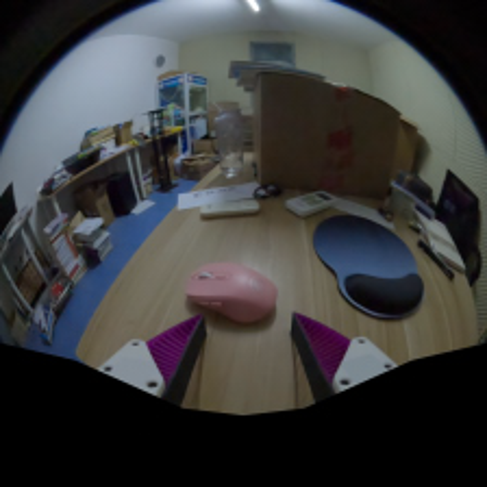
Which sits closer to the camera, the pink mouse or the cardboard box seen at (x=309, y=133), in this frame? Answer: The pink mouse
What gripper opening do I need for the pink mouse? No need to be exact. Answer: 59 mm
Let me check the distance from the pink mouse seen at (x=238, y=292) to the cardboard box seen at (x=309, y=133). No need to be exact. Answer: 399 mm
